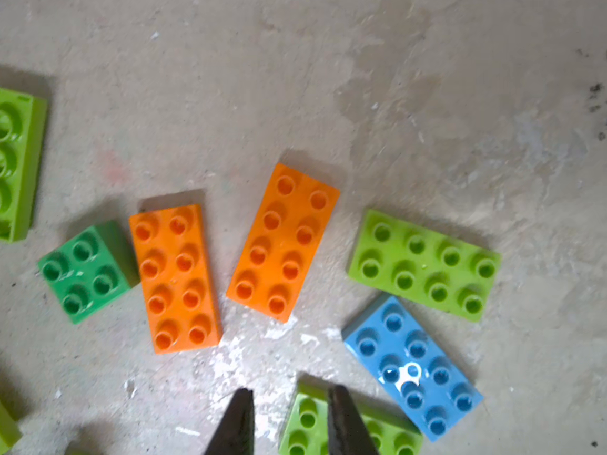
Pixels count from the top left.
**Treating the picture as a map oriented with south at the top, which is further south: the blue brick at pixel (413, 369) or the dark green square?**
the dark green square

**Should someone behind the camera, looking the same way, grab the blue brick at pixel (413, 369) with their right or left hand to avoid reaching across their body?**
right

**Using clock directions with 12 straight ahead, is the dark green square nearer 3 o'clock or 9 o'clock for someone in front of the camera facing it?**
3 o'clock

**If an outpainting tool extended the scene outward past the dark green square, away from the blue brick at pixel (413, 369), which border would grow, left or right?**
left

